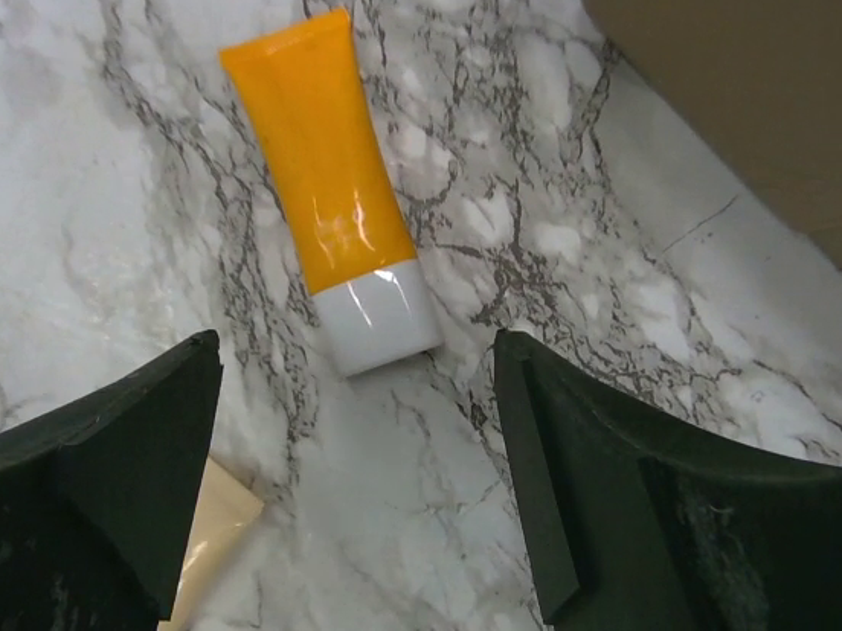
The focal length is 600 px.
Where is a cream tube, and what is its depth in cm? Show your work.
Location: (295, 75)
Edge pixels: (282, 31), (394, 360)
Span in the image = √((394 − 282)² + (360 − 31)²) = 348 px
Actual span ≈ 11.5 cm
Distance = focal length × actual span ÷ span in the image = 600 × 11.5 ÷ 348 = 19.8 cm
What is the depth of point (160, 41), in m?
0.21
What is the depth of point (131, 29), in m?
0.21
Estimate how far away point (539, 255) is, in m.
0.20
